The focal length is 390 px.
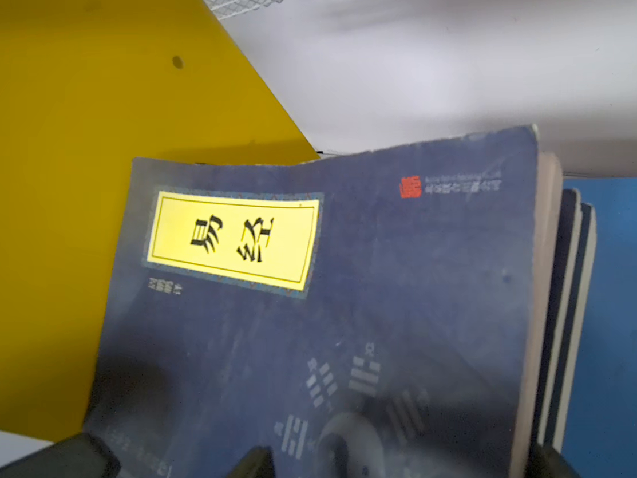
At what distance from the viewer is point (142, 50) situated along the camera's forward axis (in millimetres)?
206

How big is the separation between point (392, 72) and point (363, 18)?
59mm

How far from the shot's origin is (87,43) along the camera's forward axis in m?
0.191

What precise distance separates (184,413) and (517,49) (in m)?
0.344

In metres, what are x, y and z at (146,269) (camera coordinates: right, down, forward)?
(-0.072, 0.013, 0.189)

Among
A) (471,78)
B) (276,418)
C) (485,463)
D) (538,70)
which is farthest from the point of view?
(471,78)

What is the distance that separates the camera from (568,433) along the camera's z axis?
0.134 metres

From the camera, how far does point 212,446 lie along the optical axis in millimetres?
145

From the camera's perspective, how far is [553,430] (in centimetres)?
8.4

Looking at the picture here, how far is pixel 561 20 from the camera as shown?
0.269 metres

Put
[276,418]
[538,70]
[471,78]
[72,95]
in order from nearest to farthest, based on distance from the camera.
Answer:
[276,418]
[72,95]
[538,70]
[471,78]

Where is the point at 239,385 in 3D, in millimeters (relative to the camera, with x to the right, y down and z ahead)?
(-26, 48, 143)

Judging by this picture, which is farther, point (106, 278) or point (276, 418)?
point (106, 278)

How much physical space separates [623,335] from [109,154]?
23.7 centimetres

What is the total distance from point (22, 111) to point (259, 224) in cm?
10.2

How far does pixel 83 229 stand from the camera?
0.630 feet

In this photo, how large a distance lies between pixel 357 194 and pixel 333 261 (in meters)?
0.021

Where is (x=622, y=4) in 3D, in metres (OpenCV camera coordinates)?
(0.212, -0.155, 0.234)

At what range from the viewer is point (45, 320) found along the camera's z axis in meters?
0.184

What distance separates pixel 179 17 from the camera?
217mm

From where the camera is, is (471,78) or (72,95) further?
(471,78)

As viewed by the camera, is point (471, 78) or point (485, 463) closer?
point (485, 463)

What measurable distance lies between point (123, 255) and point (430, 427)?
161mm
